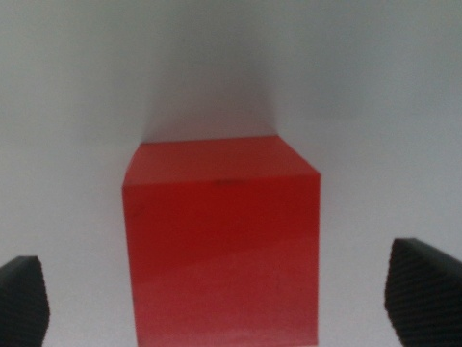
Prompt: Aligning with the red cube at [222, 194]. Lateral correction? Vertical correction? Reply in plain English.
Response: 0.003 m to the right and 0.029 m up, then it's aligned.

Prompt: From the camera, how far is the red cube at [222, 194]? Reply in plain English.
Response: Depth: 0.106 m.

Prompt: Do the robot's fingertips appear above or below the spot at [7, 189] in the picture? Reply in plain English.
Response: The robot's fingertips appear below the spot at [7, 189] in the picture.

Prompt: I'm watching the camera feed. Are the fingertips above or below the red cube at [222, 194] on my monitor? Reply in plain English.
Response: The fingertips appear below the red cube at [222, 194] in the frame.

